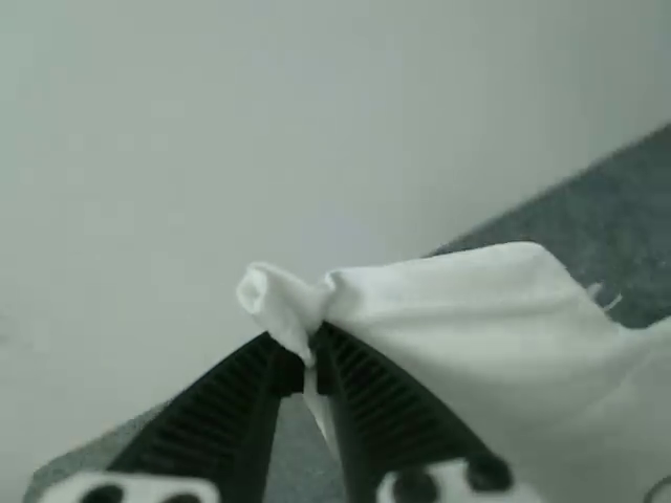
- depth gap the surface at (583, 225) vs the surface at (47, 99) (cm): 11.8
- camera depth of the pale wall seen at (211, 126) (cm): 43.6
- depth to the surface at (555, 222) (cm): 53.8
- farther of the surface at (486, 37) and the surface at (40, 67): surface at (486, 37)
